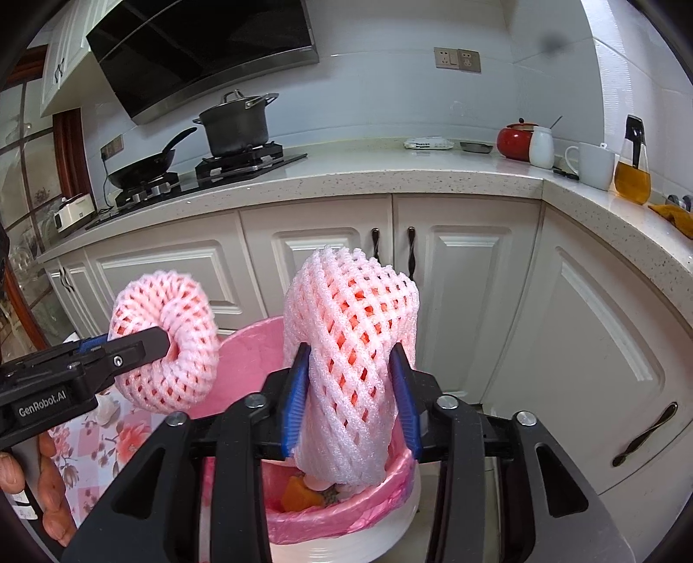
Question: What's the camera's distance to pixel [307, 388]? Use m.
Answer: 0.104 meters

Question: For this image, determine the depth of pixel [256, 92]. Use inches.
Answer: 31.4 inches

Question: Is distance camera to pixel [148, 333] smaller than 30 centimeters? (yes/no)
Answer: yes

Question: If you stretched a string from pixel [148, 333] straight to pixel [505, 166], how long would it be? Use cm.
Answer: 60.5 centimeters

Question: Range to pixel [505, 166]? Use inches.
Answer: 17.4 inches

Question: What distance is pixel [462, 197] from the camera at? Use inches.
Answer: 16.2 inches

